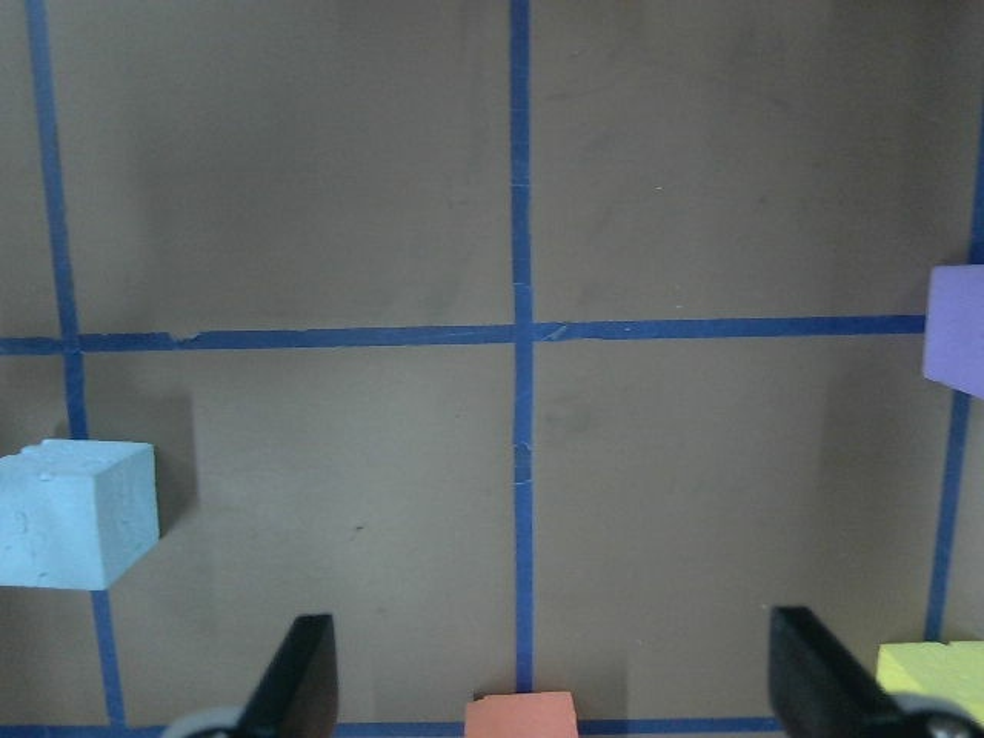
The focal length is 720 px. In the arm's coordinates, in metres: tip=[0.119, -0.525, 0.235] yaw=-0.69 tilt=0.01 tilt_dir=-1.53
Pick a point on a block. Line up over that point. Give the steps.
Block: pixel (77, 498)
Spot straight below the gripper: (515, 424)
Error right in the picture: about -0.211 m
Error up in the picture: about -0.020 m
Picture right, in the arm's axes = (cos(yaw), sin(yaw)) = (cos(-0.69), sin(-0.69)) = (0.771, -0.637)
Picture up, in the arm's axes = (-sin(yaw), cos(yaw)) = (0.637, 0.771)
Move = error right * picture right + error up * picture up = -0.211 * (0.771, -0.637) + (-0.020) * (0.637, 0.771) = (-0.175, 0.119) m
New position = tip + move = (0.119, -0.525) + (-0.175, 0.119) = (-0.056, -0.406) m
Distance to move = sqrt((-0.175)^2 + 0.119^2) = 0.212 m
Lined up before moving (within 0.02 m)? 0.212 >= 0.02, so no
